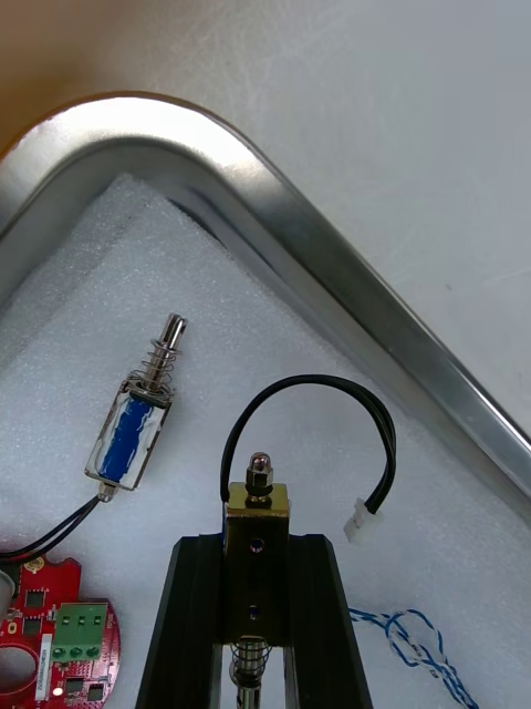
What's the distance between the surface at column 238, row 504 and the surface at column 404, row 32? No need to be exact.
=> about 14 cm
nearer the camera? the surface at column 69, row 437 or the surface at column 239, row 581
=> the surface at column 239, row 581
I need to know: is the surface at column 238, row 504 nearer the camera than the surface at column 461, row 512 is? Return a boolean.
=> true
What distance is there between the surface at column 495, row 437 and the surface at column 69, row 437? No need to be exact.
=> about 13 cm
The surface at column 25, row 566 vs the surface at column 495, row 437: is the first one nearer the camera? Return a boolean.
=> false
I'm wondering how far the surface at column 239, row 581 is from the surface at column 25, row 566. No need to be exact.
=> about 9 cm
